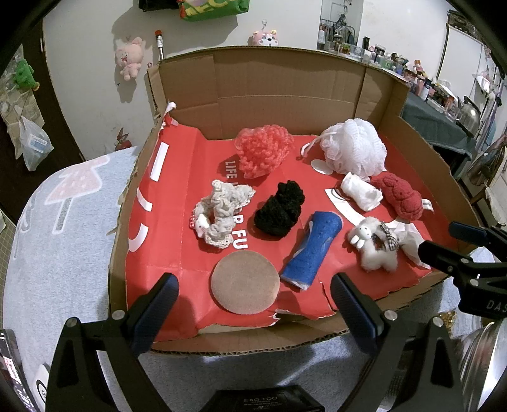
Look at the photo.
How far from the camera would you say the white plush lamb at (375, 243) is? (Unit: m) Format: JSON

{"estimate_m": 0.163}

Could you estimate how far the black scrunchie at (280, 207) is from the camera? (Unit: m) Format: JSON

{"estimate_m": 0.161}

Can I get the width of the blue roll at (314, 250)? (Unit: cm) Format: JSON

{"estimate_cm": 2.3}

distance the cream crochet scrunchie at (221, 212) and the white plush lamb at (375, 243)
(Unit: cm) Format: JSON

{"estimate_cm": 14.7}

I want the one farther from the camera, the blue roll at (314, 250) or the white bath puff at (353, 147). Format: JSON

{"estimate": "white bath puff"}

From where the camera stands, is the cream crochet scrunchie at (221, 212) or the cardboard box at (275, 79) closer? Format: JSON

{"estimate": "cream crochet scrunchie"}

